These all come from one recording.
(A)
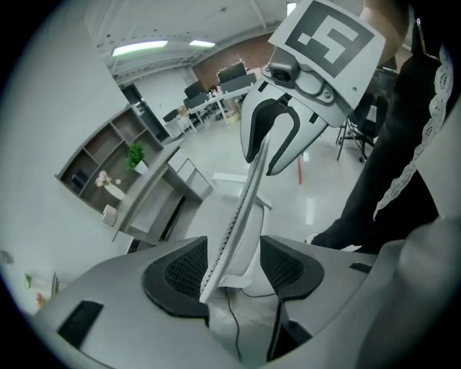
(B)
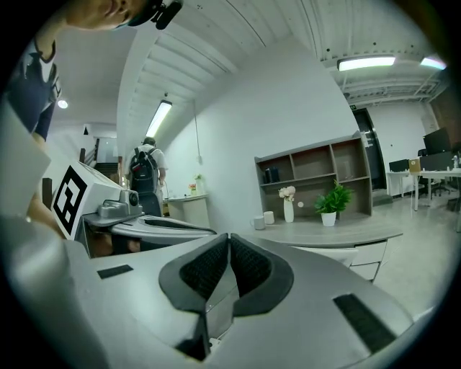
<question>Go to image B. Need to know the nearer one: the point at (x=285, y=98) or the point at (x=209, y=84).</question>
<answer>the point at (x=285, y=98)</answer>
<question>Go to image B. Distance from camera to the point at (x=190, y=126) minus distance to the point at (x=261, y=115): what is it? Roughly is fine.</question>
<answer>approximately 33 inches</answer>
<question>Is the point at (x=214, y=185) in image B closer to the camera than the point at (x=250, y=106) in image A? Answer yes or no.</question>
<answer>no</answer>
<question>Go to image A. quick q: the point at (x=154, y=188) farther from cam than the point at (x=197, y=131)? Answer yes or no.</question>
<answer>no</answer>
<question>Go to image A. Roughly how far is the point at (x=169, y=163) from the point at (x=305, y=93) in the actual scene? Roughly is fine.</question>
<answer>approximately 39 inches</answer>
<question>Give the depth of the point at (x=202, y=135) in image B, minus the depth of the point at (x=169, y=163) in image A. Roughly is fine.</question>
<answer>31 inches</answer>
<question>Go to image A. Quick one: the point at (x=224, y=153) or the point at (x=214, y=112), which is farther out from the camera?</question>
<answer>the point at (x=214, y=112)</answer>
